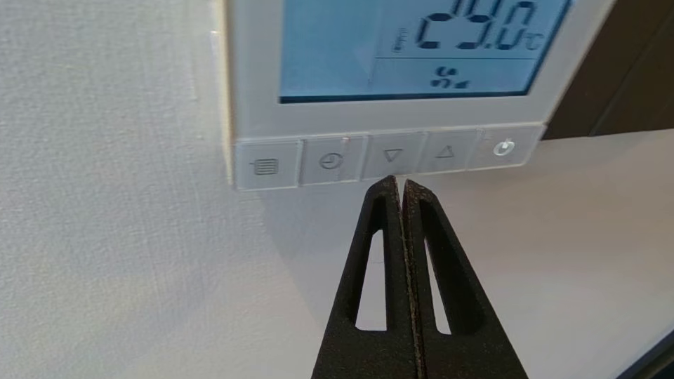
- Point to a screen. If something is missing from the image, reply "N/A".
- (429, 19)
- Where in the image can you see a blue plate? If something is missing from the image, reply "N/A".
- N/A
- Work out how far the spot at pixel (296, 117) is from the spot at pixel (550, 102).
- roughly 68 mm
